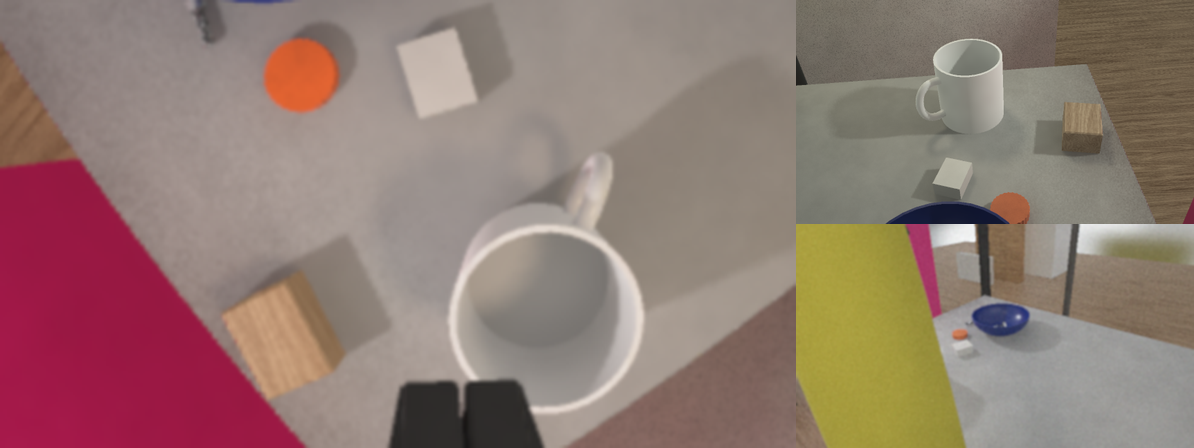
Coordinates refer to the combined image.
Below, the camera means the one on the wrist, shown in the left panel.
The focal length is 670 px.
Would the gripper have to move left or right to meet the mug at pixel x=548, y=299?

right

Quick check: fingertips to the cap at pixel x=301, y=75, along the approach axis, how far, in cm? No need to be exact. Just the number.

29

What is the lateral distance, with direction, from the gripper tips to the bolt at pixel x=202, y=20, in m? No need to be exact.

0.14 left

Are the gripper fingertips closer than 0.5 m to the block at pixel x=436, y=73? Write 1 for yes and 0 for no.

1

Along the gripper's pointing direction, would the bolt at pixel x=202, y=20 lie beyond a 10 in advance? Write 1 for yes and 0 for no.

1

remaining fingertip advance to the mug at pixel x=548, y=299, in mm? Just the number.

237

